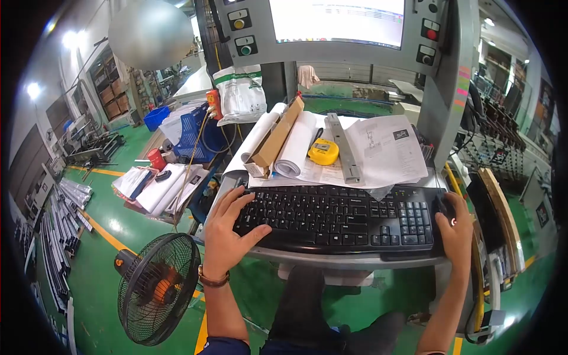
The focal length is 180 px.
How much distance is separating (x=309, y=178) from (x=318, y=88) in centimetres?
372.2

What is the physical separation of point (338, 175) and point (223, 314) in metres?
0.40

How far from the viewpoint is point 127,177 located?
2.875ft

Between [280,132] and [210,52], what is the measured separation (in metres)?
0.62

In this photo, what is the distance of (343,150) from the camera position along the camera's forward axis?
1.364 feet

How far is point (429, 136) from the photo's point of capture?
0.47m

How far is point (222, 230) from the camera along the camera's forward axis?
285mm

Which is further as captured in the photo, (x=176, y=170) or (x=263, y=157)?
(x=176, y=170)

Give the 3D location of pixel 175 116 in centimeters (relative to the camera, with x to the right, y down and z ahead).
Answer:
(-61.9, -34.0, 81.4)

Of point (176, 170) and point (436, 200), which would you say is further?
point (176, 170)

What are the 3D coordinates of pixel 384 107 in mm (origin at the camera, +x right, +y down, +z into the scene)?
(2055, -1540, 3290)

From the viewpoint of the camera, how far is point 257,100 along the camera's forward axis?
712 mm

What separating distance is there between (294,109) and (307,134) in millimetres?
108

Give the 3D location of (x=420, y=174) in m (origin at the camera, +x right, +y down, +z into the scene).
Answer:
(0.252, -0.009, 0.282)

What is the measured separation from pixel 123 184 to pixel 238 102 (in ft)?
3.17

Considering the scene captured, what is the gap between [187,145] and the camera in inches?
37.06

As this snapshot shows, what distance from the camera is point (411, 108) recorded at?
45.37 inches

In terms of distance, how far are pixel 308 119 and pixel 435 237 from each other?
42.5cm

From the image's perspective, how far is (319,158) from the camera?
403 millimetres

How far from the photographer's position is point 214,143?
0.96 metres
